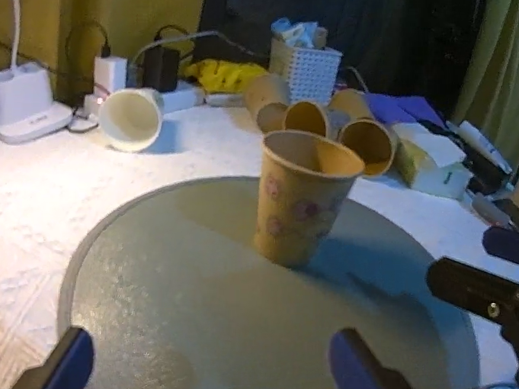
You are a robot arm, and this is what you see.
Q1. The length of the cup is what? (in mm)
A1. 103 millimetres

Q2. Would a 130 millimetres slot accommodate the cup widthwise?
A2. yes

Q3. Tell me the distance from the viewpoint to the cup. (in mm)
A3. 225 millimetres

